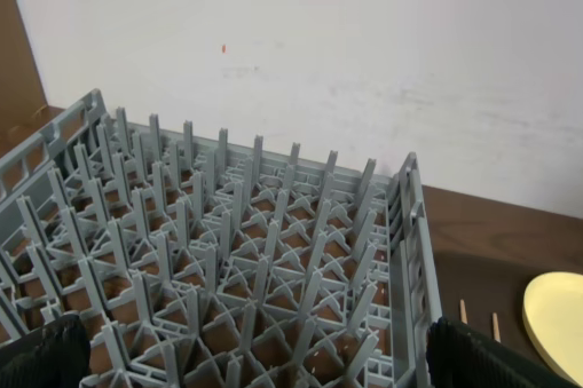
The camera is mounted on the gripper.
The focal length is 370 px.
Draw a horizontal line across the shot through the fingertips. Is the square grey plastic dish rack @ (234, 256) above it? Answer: Yes.
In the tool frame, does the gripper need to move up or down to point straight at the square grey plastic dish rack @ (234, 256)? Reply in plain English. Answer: Shift down.
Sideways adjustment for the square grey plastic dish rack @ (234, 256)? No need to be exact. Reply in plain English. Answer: About 1 inch to the left, I think.
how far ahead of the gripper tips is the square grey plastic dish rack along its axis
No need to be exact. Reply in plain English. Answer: Close to 12 inches.
